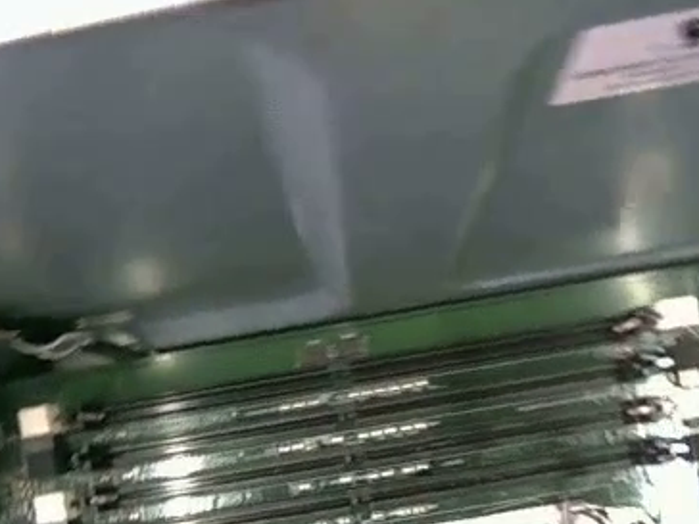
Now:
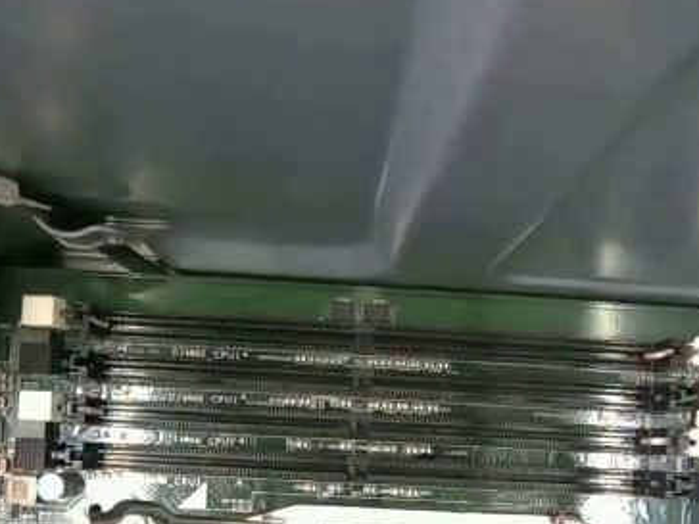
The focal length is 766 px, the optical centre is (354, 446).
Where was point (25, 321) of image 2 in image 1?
[25, 434]
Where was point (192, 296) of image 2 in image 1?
[174, 372]
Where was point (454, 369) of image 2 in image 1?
[432, 384]
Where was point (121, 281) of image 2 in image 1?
[111, 370]
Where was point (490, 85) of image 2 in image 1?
[349, 160]
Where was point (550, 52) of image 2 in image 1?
[386, 127]
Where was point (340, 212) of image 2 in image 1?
[279, 272]
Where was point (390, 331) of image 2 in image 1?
[363, 362]
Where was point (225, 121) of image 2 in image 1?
[138, 235]
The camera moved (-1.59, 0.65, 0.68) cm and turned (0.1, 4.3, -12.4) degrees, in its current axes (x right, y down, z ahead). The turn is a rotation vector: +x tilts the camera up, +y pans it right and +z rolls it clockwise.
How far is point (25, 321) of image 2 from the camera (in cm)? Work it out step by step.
Match in image 1: (25, 434)
Lens distortion: small
With the camera's turn undone = (25, 434) rotated by (-0.1, -4.3, 12.4) degrees = (-34, 356)
Shift in x = -34 - 25 = -59 px
Pixels from centre = -34 - 354 = -388 px
Depth = (focal length × move right - pixels from centre × move ahead) / shift = (766 × (-1.59) - (-388) × 0.68) / (-59) = (-1217.94 - (-263.84)) / (-59) = -954.1 / (-59) = 16.2 cm
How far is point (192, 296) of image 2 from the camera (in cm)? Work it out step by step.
Match in image 1: (174, 372)
Lens distortion: small
With the camera's turn undone = (174, 372) rotated by (-0.1, -4.3, 12.4) degrees = (133, 328)
Shift in x = 133 - 192 = -59 px
Pixels from centre = 133 - 354 = -221 px
Depth = (focal length × move right - pixels from centre × move ahead) / shift = (766 × (-1.59) - (-221) × 0.68) / (-59) = (-1217.94 - (-150.28)) / (-59) = -1067.66 / (-59) = 18.1 cm
